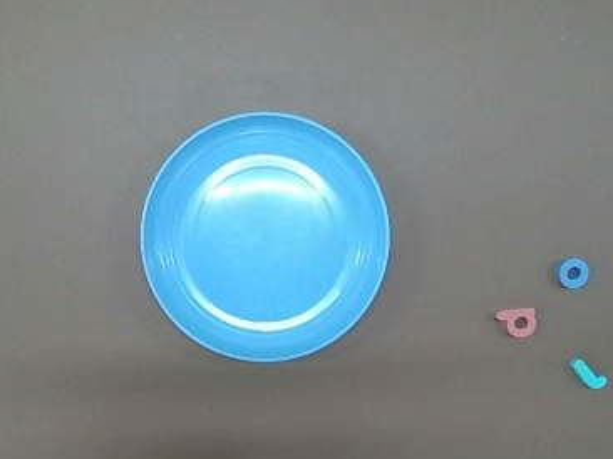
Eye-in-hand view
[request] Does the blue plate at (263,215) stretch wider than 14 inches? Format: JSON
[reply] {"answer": false}
